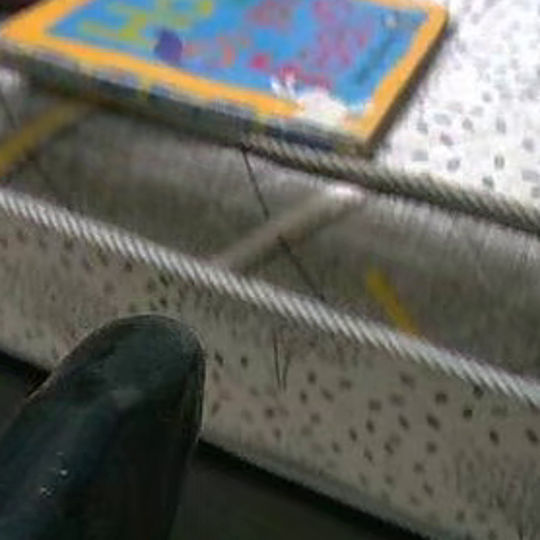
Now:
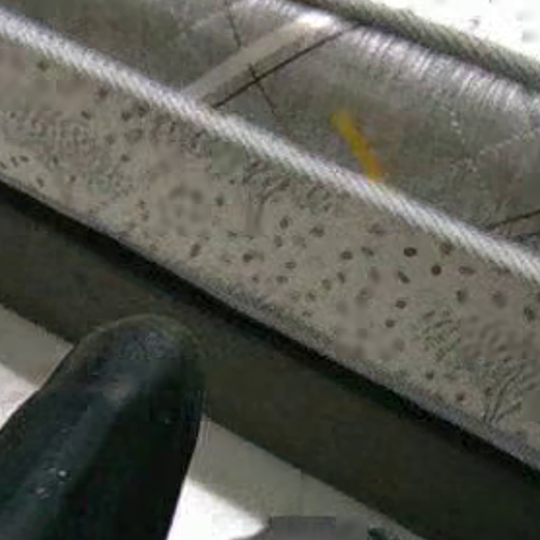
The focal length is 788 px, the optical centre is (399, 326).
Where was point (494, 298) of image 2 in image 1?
[527, 435]
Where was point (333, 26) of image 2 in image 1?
[358, 195]
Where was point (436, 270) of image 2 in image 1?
[467, 414]
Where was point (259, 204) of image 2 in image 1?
[285, 362]
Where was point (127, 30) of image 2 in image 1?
[156, 209]
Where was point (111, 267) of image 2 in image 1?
hidden
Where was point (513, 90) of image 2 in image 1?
[533, 242]
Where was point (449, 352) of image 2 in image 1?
[481, 492]
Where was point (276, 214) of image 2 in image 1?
[303, 370]
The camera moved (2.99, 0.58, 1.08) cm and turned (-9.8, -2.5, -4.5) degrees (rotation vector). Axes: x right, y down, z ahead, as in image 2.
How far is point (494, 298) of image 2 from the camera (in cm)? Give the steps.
Same point in image 1: (527, 435)
Lens distortion: small
Corrected for the turn = (527, 435) rotated by (9.8, 2.5, 4.5) degrees = (557, 311)
Disparity in x = 557 − 494 = 63 px
Pixels from centre = 557 − 399 = 158 px
Depth = (focal length × move right − pixels from centre × move ahead) ÷ disparity = (788 × 2.99 − 158 × 1.08) ÷ 63 = (2356.12 − 170.64) ÷ 63 = 2185.48 ÷ 63 = 34.7 cm
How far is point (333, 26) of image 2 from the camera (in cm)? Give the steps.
Same point in image 1: (358, 195)
Lens distortion: small
Corrected for the turn = (358, 195) rotated by (9.8, 2.5, 4.5) degrees = (408, 50)
Disparity in x = 408 − 333 = 75 px
Pixels from centre = 408 − 399 = 9 px
Depth = (focal length × move right − pixels from centre × move ahead) ÷ disparity = (788 × 2.99 − 9 × 1.08) ÷ 75 = (2356.12 − 9.72) ÷ 75 = 2346.4 ÷ 75 = 31.3 cm
